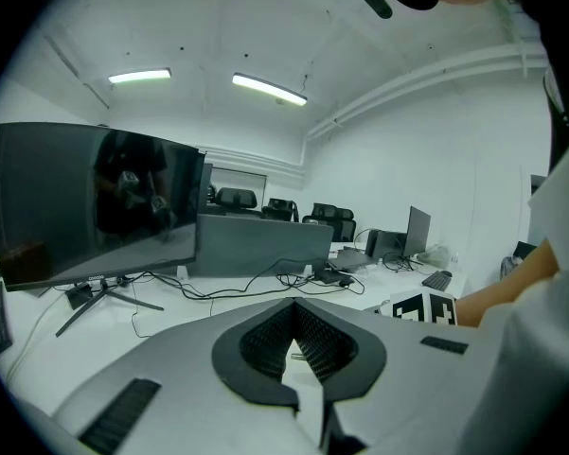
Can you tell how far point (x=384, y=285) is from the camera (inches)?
24.7

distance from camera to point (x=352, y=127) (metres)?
2.263

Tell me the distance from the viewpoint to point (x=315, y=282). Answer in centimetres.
62.8

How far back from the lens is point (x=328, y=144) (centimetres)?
291.6

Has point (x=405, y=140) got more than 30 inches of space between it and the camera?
Yes.

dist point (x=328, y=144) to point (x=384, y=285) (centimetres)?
324.0

